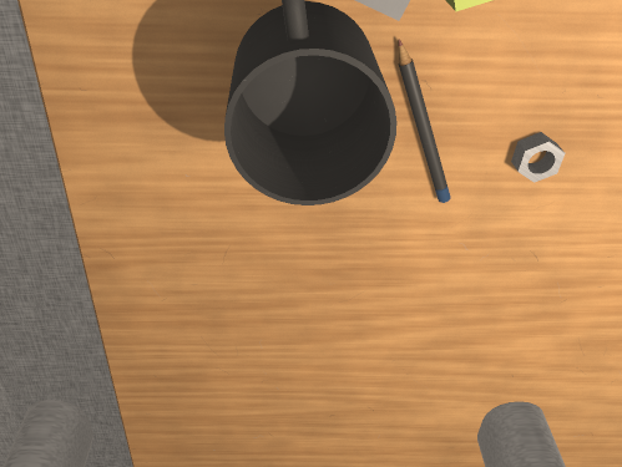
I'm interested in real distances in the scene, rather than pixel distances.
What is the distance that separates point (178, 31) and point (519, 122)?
0.701 feet

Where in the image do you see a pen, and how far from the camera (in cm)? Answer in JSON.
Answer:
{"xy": [423, 123], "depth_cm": 34.7}

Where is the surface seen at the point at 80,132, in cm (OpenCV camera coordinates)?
(-14.4, -6.3, 34.8)

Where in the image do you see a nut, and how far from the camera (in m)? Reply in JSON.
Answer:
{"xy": [542, 165], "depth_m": 0.372}

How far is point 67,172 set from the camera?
14.34 inches

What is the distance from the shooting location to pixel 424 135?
1.156 feet

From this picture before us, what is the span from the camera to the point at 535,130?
1.193 feet

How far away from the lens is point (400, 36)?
1.061 ft

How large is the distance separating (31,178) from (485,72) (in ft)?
3.666

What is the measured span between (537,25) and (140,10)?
222 mm

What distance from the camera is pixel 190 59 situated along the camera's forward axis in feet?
1.064

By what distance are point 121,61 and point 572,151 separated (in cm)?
28.7

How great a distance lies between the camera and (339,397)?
51.6 cm

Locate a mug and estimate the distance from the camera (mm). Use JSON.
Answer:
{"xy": [307, 101], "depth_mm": 339}

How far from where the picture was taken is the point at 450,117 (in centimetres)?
35.5

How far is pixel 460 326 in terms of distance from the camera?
46.7 centimetres

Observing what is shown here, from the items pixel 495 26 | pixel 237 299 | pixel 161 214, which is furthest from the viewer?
pixel 237 299

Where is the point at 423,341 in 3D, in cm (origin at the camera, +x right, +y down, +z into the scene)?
(9.3, 9.0, 47.6)

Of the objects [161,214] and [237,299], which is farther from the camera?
[237,299]

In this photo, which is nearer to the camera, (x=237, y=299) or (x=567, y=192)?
(x=567, y=192)
